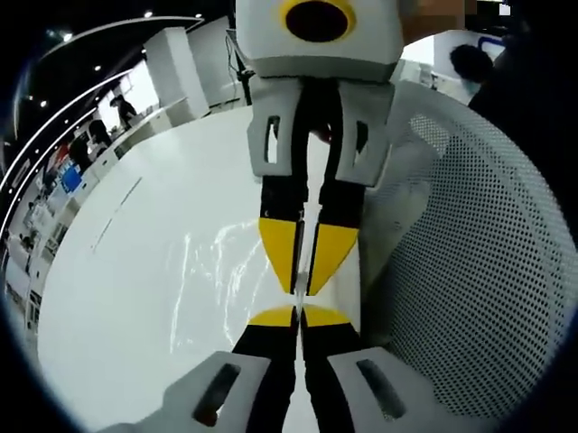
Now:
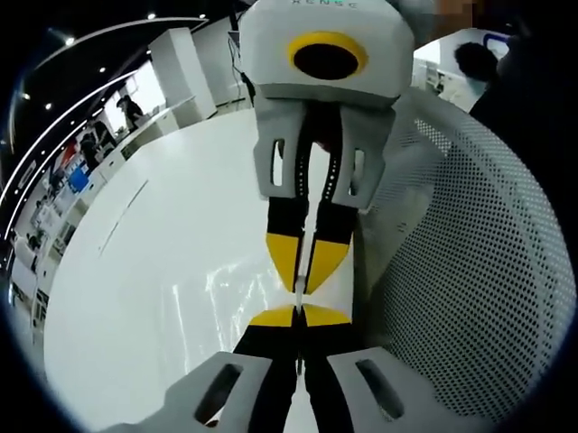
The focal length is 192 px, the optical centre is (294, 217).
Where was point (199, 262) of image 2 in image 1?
[195, 258]
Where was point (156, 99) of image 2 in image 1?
[150, 99]
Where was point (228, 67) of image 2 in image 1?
[224, 66]
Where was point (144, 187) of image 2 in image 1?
[137, 184]
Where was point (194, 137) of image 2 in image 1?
[188, 135]
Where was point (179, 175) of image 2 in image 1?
[173, 172]
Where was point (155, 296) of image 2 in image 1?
[150, 294]
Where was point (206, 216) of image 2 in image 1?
[202, 212]
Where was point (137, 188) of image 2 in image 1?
[131, 186]
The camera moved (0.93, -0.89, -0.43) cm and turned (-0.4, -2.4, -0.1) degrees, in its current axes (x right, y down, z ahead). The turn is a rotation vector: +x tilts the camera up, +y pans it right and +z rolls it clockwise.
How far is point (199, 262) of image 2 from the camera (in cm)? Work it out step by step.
Same point in image 1: (195, 258)
Lens distortion: too large to triangulate
Depth by eye ≈ 24.0 cm
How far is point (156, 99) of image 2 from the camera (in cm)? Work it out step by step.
Same point in image 1: (150, 99)
Lens distortion: too large to triangulate
Depth by eye ≈ 326.4 cm
